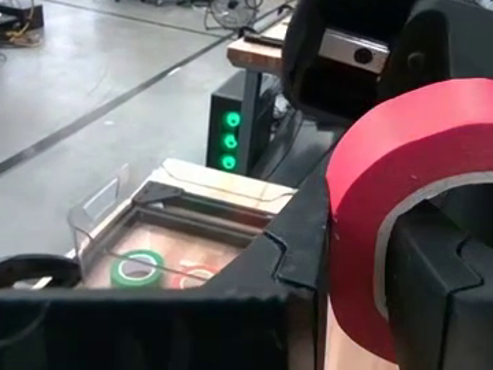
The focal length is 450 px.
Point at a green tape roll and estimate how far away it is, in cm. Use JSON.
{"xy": [136, 272], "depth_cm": 54.3}
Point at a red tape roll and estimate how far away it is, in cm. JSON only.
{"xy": [467, 132], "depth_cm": 8.0}
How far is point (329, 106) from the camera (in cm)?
16.4
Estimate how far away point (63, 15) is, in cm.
478.2
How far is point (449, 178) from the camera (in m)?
0.08
